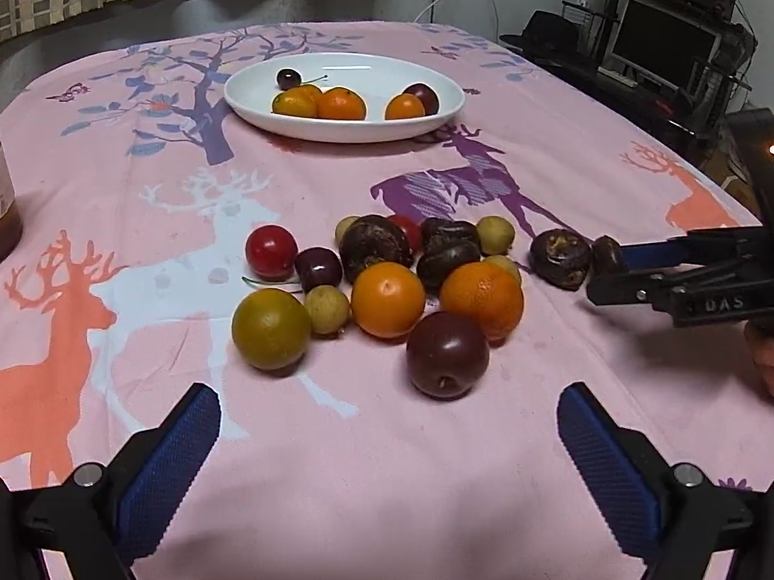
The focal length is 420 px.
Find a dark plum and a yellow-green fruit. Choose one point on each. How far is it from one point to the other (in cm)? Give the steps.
Dark plum: at (448, 354), depth ≈ 17.2 cm
Yellow-green fruit: at (271, 327), depth ≈ 17.4 cm
Difference in the image plane ≈ 7.7 cm
Depth difference = 17.4 - 17.2 = 0.2 cm
Distance = sqrt(difference in the image plane^2 + depth difference^2) = sqrt(7.7^2 + 0.2^2) = 7.7 cm
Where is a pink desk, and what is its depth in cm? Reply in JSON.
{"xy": [325, 539], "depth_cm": 13.6}
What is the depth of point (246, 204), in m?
0.283
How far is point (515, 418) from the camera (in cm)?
18.4
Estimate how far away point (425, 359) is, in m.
0.175
